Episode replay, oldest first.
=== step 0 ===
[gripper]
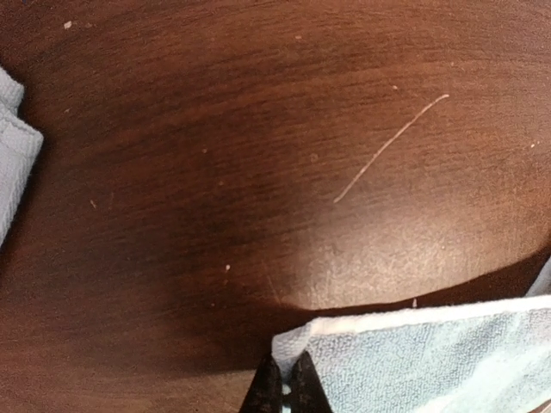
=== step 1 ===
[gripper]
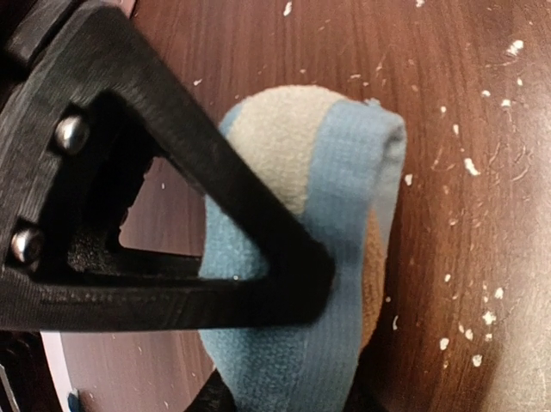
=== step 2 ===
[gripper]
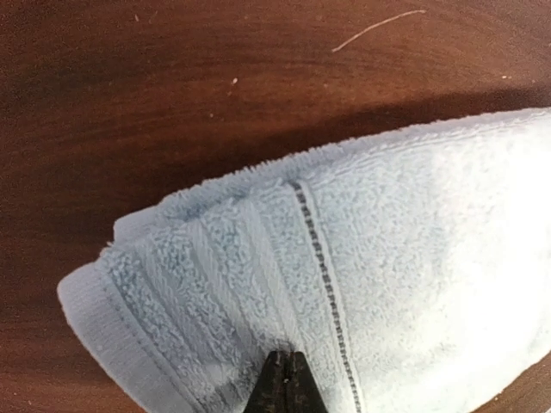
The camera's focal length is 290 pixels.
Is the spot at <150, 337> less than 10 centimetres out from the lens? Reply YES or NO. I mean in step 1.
NO

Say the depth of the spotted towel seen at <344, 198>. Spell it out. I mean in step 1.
Six centimetres

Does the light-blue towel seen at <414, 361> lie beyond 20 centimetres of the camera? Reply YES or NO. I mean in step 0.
NO

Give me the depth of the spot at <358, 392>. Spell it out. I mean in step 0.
Ten centimetres

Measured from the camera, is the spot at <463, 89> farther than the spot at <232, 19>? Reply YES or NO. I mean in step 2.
YES

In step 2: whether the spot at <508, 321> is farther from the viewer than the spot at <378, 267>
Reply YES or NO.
YES

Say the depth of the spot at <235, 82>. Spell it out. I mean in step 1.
Fourteen centimetres

